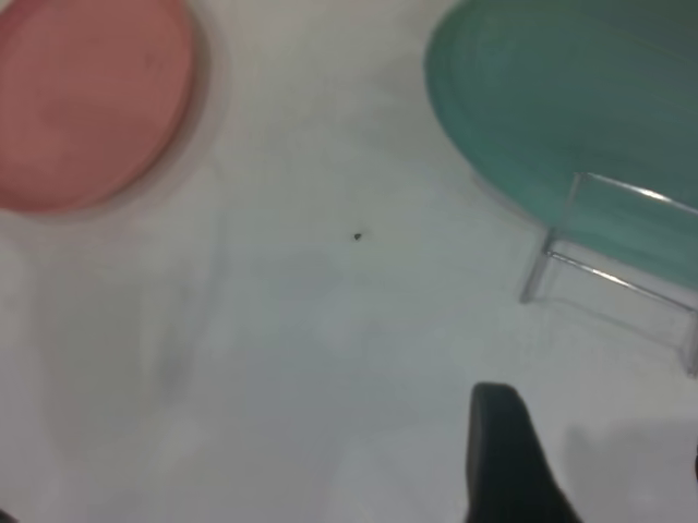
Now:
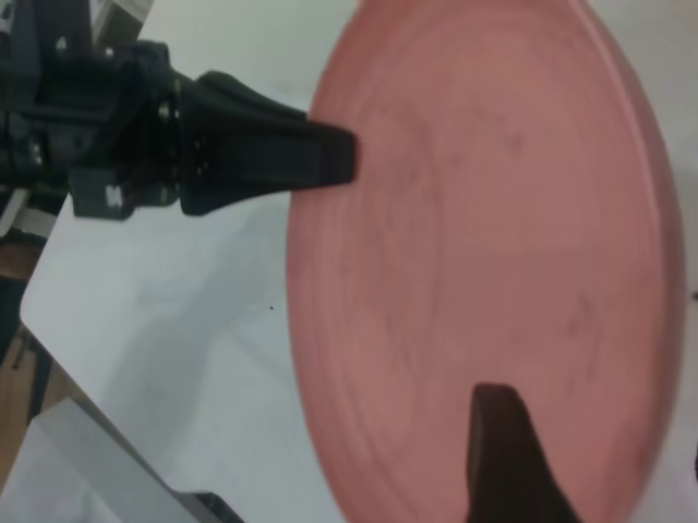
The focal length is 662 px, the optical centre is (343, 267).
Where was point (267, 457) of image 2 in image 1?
out of view
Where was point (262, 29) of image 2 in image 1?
out of view
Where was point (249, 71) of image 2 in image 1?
out of view
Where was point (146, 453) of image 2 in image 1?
out of view
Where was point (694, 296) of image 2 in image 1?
[353, 239]
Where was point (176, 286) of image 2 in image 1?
out of view
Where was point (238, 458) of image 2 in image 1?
out of view
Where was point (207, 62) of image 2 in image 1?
out of view
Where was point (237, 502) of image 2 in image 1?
out of view
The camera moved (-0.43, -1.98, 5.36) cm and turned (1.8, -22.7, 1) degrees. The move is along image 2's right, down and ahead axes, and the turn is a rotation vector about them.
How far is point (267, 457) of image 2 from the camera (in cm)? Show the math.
Same point in image 1: out of view, so can't triangulate
Estimated depth ≈ 45.9 cm
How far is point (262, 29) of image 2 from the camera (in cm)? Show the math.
Same point in image 1: out of view, so can't triangulate
Estimated depth ≈ 60.6 cm
